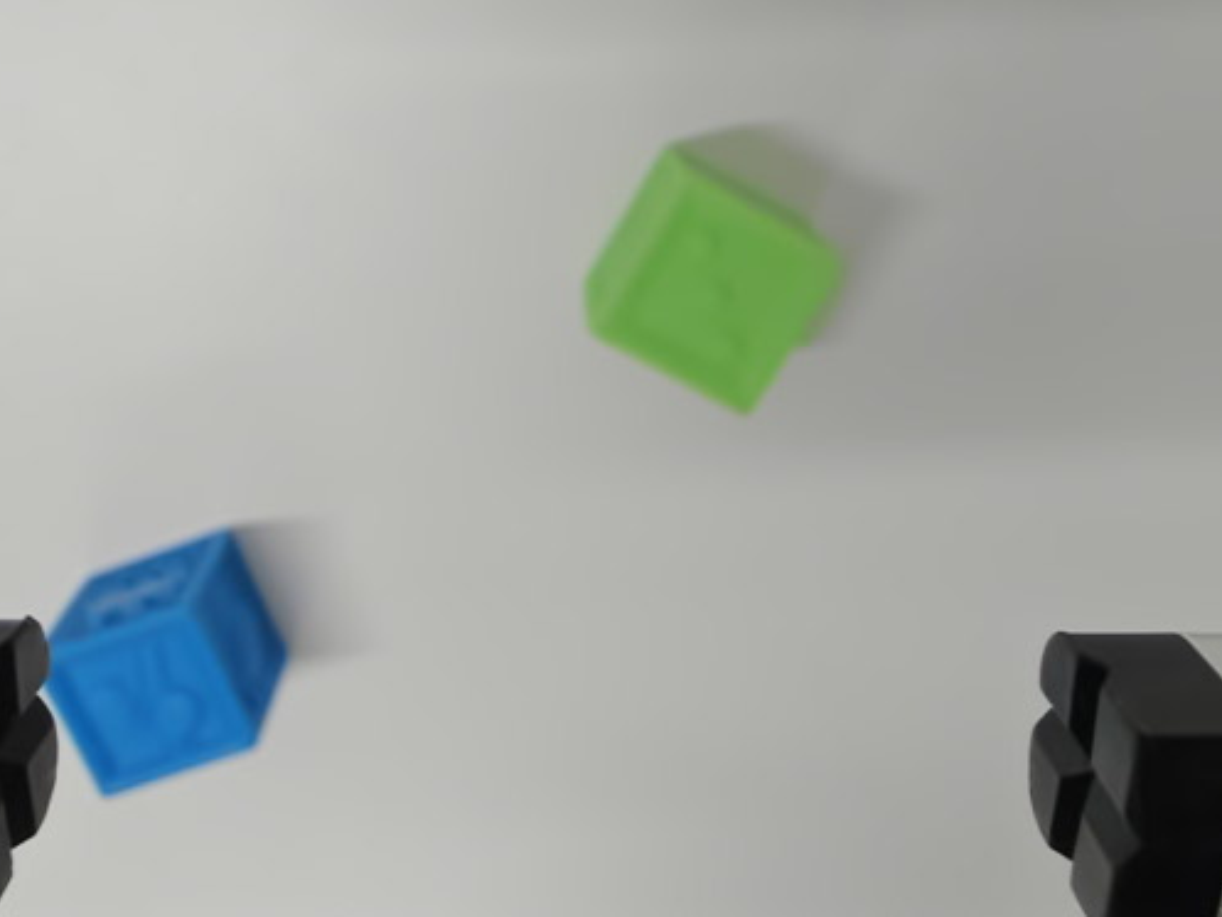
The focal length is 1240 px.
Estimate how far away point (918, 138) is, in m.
0.398
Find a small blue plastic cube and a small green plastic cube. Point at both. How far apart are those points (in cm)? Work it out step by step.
Small blue plastic cube: pixel (170, 652), depth ≈ 38.8 cm
Small green plastic cube: pixel (711, 279), depth ≈ 35.4 cm
Difference across the image ≈ 20.0 cm
Depth difference = 38.8 − 35.4 = 3.4 cm
Total distance = √(difference across the image² + depth difference²) = √(20.0² + 3.4²) = 20.3 cm
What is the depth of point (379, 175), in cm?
39.9
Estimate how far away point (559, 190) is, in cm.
40.1
